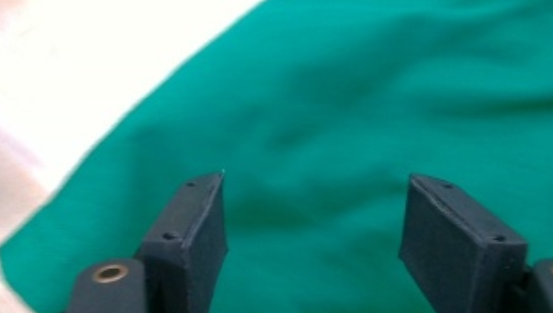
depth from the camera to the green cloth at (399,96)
15.5 centimeters
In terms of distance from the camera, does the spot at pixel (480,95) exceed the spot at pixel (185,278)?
yes
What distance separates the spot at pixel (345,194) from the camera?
13.0 centimeters
